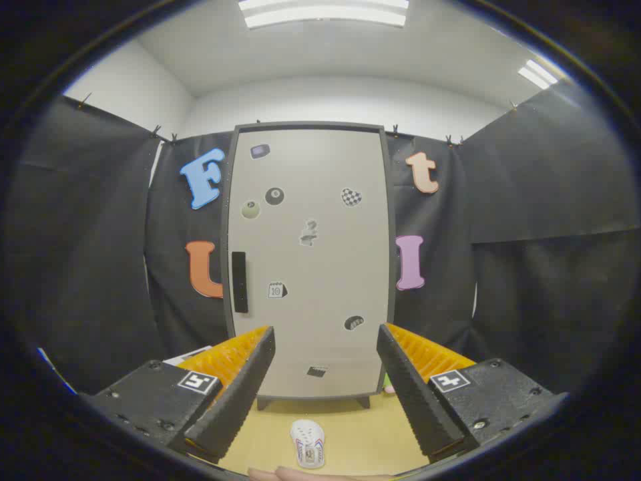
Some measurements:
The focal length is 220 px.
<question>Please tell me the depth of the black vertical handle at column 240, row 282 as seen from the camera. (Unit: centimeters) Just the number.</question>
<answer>39.7</answer>
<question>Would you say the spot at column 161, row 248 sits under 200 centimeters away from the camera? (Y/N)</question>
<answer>Y.</answer>
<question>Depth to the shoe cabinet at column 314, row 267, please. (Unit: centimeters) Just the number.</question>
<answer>41.3</answer>
